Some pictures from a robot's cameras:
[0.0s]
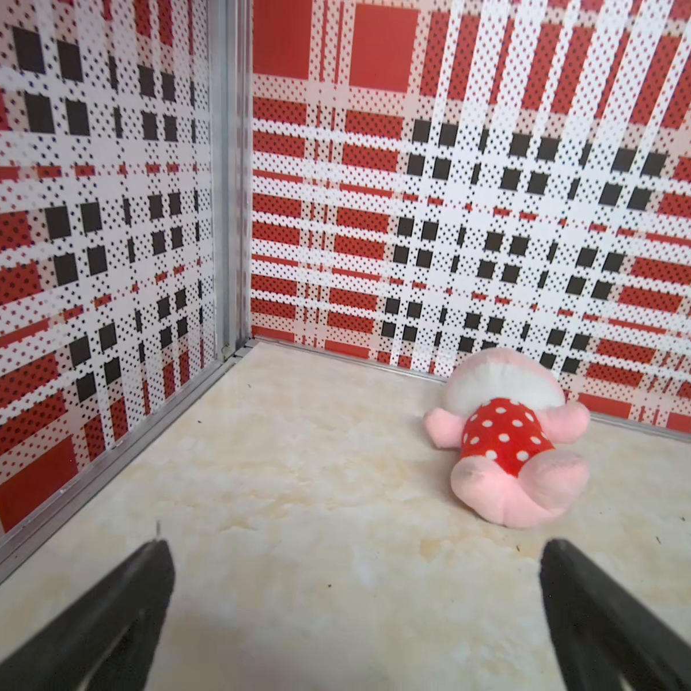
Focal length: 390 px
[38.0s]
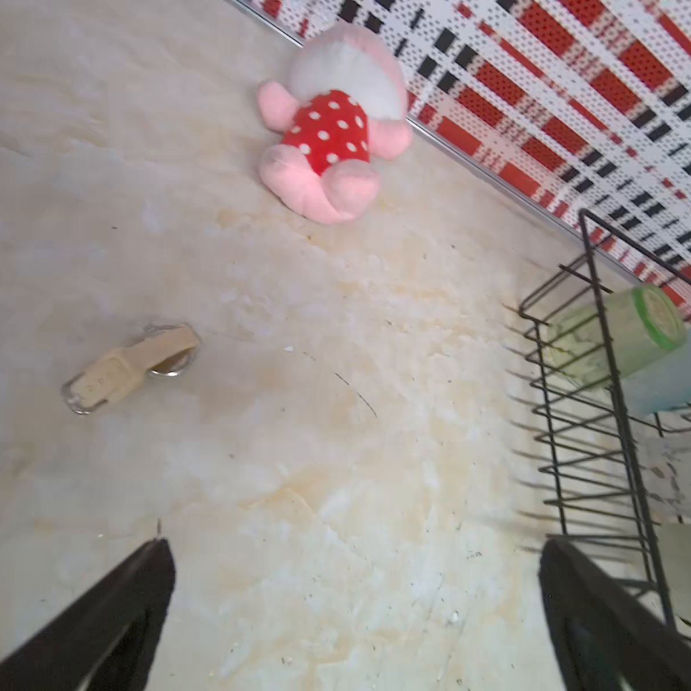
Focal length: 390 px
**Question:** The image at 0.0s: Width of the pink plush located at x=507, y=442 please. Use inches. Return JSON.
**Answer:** {"answer_in": 6.0}

